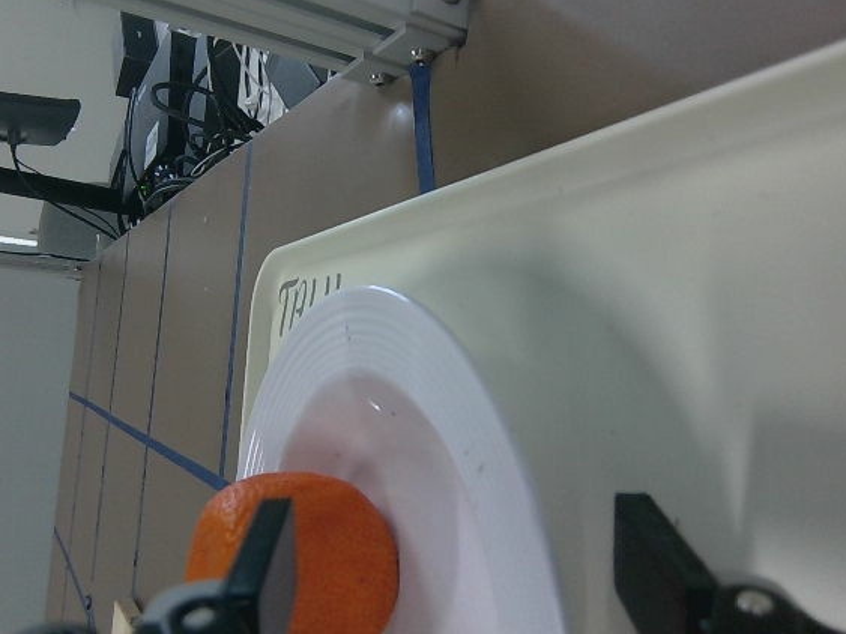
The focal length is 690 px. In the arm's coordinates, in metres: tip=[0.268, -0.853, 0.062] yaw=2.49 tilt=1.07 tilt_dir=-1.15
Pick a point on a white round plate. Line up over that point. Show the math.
White round plate: pixel (374, 401)
Going straight down, the gripper lands at: (500, 528)
Offset right in the image: about -0.083 m
Offset up in the image: about 0.043 m
Image right, in the arm's axes = (cos(yaw), sin(yaw)) = (cos(2.49), sin(2.49)) = (-0.795, 0.606)
Image up, in the arm's axes = (-sin(yaw), cos(yaw)) = (-0.606, -0.795)
Move = offset right * image right + offset up * image up = -0.083 * (-0.795, 0.606) + 0.043 * (-0.606, -0.795) = (0.040, -0.084) m
New position = tip + move = (0.268, -0.853) + (0.040, -0.084) = (0.308, -0.937) m
Distance to move = sqrt(0.040^2 + (-0.084)^2) = 0.093 m
Lined up already (within 0.02 m)? 0.093 >= 0.02, so no
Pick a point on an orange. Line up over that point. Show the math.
Orange: pixel (347, 574)
Going straight down, the gripper lands at: (500, 528)
Offset right in the image: about -0.096 m
Offset up in the image: about -0.016 m
Image right, in the arm's axes = (cos(yaw), sin(yaw)) = (cos(2.49), sin(2.49)) = (-0.795, 0.606)
Image up, in the arm's axes = (-sin(yaw), cos(yaw)) = (-0.606, -0.795)
Move = offset right * image right + offset up * image up = -0.096 * (-0.795, 0.606) + (-0.016) * (-0.606, -0.795) = (0.086, -0.045) m
New position = tip + move = (0.268, -0.853) + (0.086, -0.045) = (0.354, -0.898) m
Distance to move = sqrt(0.086^2 + (-0.045)^2) = 0.097 m
Lined up already (within 0.02 m)? 0.097 >= 0.02, so no
